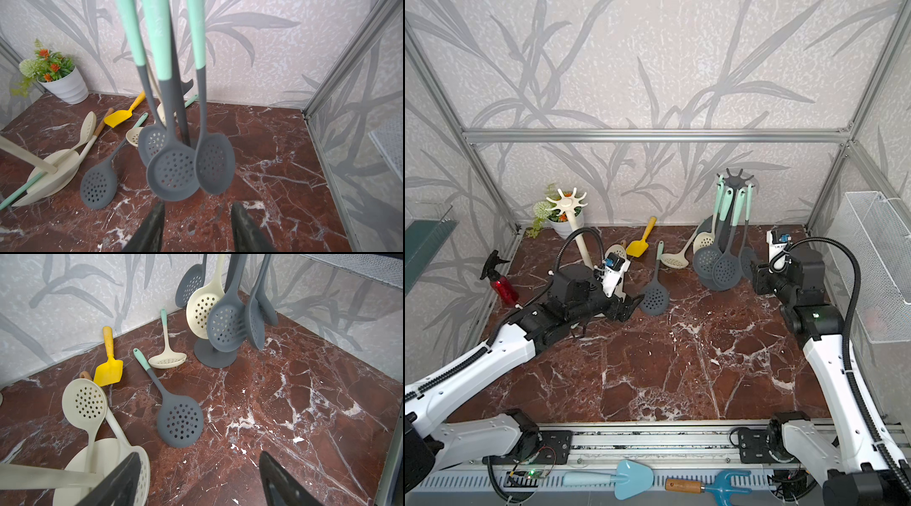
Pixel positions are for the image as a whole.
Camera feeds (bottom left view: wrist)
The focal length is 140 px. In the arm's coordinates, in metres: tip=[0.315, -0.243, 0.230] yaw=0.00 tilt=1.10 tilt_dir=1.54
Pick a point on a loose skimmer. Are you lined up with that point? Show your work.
Loose skimmer: at (180, 424)
Going straight down, the gripper lands at: (194, 479)
Gap right in the picture: about -0.032 m
Gap up in the picture: about 0.087 m
Picture right, in the arm's axes = (cos(yaw), sin(yaw)) = (cos(0.00), sin(0.00)) = (1.000, 0.000)
Picture up, in the arm's axes = (-sin(yaw), cos(yaw)) = (0.000, 1.000)
Move = gap right * picture right + gap up * picture up = -0.032 * (1.000, 0.000) + 0.087 * (0.000, 1.000) = (-0.032, 0.087) m
New position = tip + move = (0.315, -0.243) + (-0.032, 0.087) = (0.283, -0.156) m
Distance to move = sqrt((-0.032)^2 + 0.087^2) = 0.093 m
Lined up (within 0.02 m)? 0.093 >= 0.02, so no
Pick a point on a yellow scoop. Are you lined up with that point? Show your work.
Yellow scoop: at (109, 369)
Going straight down, the gripper lands at: (194, 479)
Gap right in the picture: about -0.233 m
Gap up in the picture: about 0.229 m
Picture right, in the arm's axes = (cos(yaw), sin(yaw)) = (cos(0.00), sin(0.00)) = (1.000, 0.000)
Picture up, in the arm's axes = (-sin(yaw), cos(yaw)) = (0.000, 1.000)
Move = gap right * picture right + gap up * picture up = -0.233 * (1.000, 0.000) + 0.229 * (0.000, 1.000) = (-0.233, 0.229) m
New position = tip + move = (0.315, -0.243) + (-0.233, 0.229) = (0.082, -0.014) m
Distance to move = sqrt((-0.233)^2 + 0.229^2) = 0.327 m
Lined up (within 0.02 m)? 0.327 >= 0.02, so no
